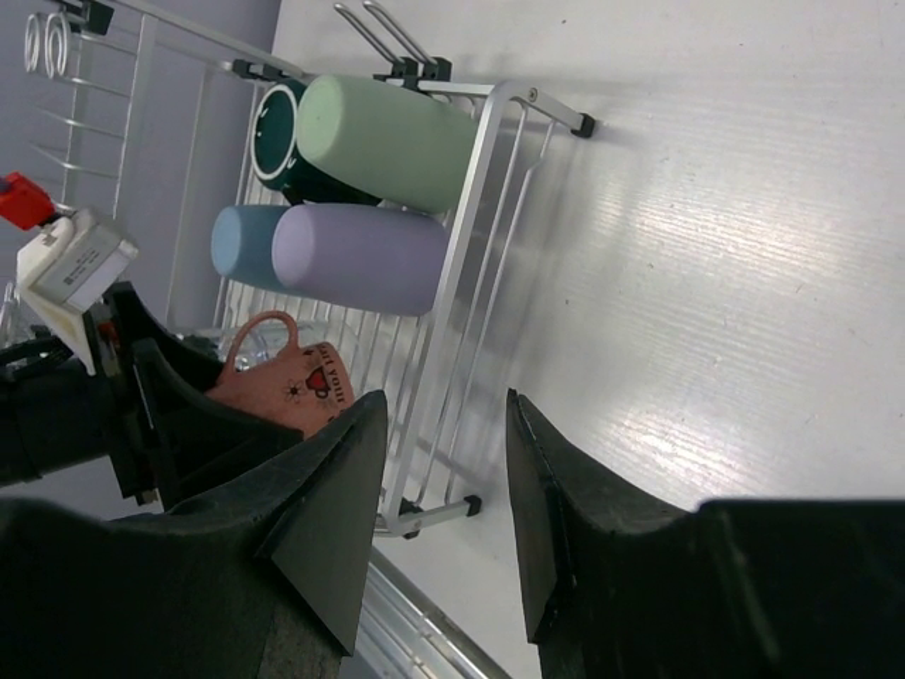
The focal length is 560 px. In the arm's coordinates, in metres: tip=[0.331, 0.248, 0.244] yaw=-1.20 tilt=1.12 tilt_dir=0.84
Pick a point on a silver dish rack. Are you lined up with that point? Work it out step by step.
Silver dish rack: at (419, 385)
Spot straight below the gripper: (729, 385)
Offset right in the image ≈ -0.159 m
Offset up in the image ≈ -0.001 m
Image right, in the arm's axes = (cos(yaw), sin(yaw)) = (cos(-1.20), sin(-1.20)) = (0.362, -0.932)
Image up, in the arm's axes = (-sin(yaw), cos(yaw)) = (0.932, 0.362)
Move = offset right × image right + offset up × image up = -0.159 × (0.362, -0.932) + (-0.001) × (0.932, 0.362) = (-0.058, 0.148) m
Target = tip + move = (0.331, 0.248) + (-0.058, 0.148) = (0.273, 0.396) m
Distance to move = √((-0.058)² + 0.148²) = 0.159 m
Lined up (within 0.02 m)? 0.159 ≥ 0.02, so no
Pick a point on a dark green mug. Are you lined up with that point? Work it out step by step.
Dark green mug: at (280, 169)
Spot straight below the gripper: (729, 385)
Offset right in the image ≈ -0.256 m
Offset up in the image ≈ 0.151 m
Image right, in the arm's axes = (cos(yaw), sin(yaw)) = (cos(-1.20), sin(-1.20)) = (0.362, -0.932)
Image up, in the arm's axes = (-sin(yaw), cos(yaw)) = (0.932, 0.362)
Move = offset right × image right + offset up × image up = -0.256 × (0.362, -0.932) + 0.151 × (0.932, 0.362) = (0.048, 0.293) m
Target = tip + move = (0.331, 0.248) + (0.048, 0.293) = (0.379, 0.541) m
Distance to move = √(0.048² + 0.293²) = 0.297 m
Lined up (within 0.02 m)? 0.297 ≥ 0.02, so no
